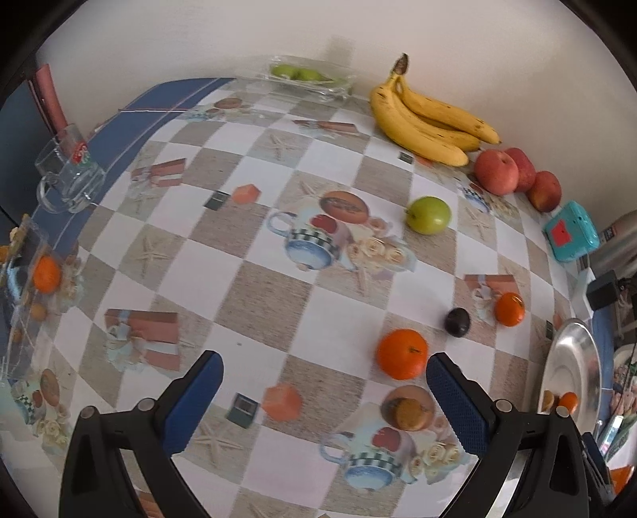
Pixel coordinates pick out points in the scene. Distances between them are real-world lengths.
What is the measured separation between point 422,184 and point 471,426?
278 millimetres

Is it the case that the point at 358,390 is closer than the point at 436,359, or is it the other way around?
the point at 436,359

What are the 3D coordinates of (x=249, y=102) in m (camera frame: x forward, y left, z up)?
(0.316, 0.122, 0.298)

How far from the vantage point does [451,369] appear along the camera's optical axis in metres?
0.088

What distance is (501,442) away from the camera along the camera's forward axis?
0.045m

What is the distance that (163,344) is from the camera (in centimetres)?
17.2

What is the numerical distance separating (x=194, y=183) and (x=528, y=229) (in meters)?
0.476

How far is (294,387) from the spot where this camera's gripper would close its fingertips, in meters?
0.068

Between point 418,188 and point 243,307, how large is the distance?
23.7cm

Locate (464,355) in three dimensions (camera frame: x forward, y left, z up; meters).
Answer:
(0.197, -0.135, -0.072)

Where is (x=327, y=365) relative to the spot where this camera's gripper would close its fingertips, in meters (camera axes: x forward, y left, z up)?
(0.054, -0.004, -0.032)

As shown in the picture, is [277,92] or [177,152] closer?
[177,152]

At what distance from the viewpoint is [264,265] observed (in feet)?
0.689

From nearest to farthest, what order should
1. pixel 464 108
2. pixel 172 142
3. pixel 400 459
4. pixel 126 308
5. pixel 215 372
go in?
pixel 215 372 → pixel 400 459 → pixel 126 308 → pixel 172 142 → pixel 464 108

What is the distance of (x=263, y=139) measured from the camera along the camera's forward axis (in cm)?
26.9

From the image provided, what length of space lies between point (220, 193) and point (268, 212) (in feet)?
0.202

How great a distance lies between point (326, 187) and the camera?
251 mm

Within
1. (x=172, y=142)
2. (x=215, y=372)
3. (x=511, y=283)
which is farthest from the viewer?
(x=172, y=142)

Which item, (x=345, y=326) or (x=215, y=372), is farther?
(x=345, y=326)

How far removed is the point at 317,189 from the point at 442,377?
218 millimetres

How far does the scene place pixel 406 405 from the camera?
0.165 meters

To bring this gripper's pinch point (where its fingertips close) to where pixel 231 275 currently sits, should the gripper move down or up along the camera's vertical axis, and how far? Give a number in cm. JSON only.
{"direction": "up", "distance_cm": 3.9}

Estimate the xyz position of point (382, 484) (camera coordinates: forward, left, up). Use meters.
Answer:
(0.146, -0.049, -0.169)

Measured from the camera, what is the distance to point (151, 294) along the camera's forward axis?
18.6 centimetres

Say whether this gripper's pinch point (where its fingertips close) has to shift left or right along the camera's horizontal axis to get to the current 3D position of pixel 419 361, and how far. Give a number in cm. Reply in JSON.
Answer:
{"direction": "right", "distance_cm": 7.1}

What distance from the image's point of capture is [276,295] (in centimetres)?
20.1

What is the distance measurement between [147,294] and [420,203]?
0.900ft
